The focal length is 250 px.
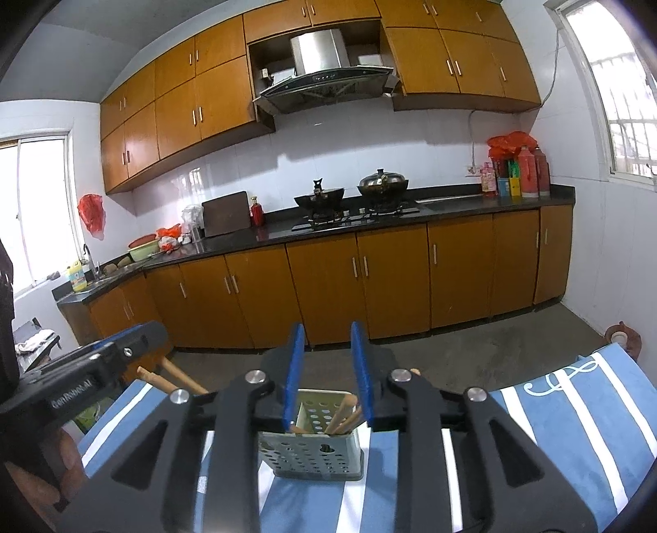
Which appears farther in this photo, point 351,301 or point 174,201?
point 174,201

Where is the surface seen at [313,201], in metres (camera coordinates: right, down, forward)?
(-0.078, -0.378, 1.421)

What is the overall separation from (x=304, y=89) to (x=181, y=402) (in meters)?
1.574

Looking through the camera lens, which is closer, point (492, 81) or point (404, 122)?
point (492, 81)

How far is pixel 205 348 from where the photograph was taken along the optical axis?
1698 mm

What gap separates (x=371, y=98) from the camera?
1.513 metres

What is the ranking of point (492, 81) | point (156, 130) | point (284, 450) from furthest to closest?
point (156, 130), point (492, 81), point (284, 450)

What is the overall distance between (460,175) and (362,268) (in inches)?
43.48

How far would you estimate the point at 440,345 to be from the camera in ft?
4.421

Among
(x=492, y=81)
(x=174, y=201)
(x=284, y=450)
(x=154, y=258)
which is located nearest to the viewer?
(x=284, y=450)

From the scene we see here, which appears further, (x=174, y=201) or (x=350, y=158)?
(x=174, y=201)

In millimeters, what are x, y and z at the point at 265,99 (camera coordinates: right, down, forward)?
(-374, -1015, 1245)

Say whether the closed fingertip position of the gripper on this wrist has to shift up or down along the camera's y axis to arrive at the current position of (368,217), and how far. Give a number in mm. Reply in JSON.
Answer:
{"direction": "up", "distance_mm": 306}

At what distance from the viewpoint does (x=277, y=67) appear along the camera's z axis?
1456 mm

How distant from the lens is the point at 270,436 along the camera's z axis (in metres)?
0.214

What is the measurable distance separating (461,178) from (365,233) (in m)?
1.007

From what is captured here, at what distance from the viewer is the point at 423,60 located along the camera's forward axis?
1.075 m

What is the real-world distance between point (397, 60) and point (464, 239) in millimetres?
1153

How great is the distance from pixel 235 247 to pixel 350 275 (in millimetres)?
662

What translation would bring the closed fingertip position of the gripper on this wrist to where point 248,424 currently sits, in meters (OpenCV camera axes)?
(-0.025, 0.010, -0.067)

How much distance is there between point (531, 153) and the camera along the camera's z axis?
3.776 ft

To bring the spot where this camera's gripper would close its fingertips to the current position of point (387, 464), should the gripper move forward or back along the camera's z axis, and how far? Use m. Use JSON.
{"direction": "forward", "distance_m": 0.138}

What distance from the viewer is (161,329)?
0.143 meters

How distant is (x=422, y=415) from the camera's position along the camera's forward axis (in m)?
0.064

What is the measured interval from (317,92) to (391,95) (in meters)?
0.548

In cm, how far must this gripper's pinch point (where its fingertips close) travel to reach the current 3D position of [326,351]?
149.2

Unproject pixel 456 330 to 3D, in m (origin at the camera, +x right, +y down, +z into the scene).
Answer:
(0.824, 0.402, 1.427)
